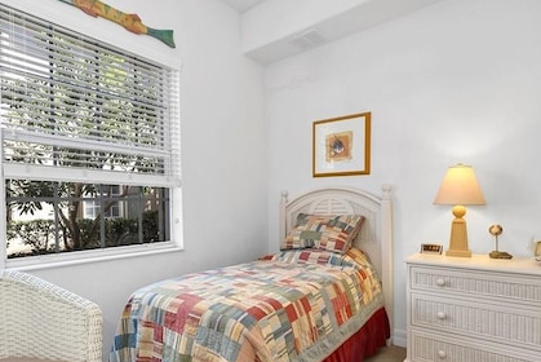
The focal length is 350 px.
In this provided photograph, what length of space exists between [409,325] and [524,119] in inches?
60.5

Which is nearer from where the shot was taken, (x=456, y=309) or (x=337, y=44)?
(x=456, y=309)

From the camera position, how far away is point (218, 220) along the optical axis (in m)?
3.10

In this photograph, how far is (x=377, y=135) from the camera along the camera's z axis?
3164mm

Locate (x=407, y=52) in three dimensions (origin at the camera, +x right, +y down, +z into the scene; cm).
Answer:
(104, -99, 310)

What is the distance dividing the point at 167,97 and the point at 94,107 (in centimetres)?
66

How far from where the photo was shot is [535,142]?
2588mm

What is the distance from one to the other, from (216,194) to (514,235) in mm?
2169

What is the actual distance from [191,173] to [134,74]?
2.83 ft

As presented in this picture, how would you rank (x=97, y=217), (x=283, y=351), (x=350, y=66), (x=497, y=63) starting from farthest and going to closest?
1. (x=350, y=66)
2. (x=497, y=63)
3. (x=97, y=217)
4. (x=283, y=351)

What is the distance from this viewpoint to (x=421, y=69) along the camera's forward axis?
3025mm

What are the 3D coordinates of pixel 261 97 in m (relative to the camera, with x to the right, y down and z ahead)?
(-0.13, -0.85, 3.80)

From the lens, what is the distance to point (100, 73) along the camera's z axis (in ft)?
7.51

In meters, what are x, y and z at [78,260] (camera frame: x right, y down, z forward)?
(-1.21, 0.50, 2.01)

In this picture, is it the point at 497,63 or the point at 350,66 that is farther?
the point at 350,66

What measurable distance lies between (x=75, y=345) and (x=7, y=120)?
130cm

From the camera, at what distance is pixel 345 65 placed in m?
3.36

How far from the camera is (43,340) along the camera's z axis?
4.58ft

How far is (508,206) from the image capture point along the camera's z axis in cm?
263

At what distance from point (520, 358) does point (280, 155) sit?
240cm

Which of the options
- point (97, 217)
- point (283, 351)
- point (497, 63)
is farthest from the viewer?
point (497, 63)

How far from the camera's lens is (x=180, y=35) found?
2897mm
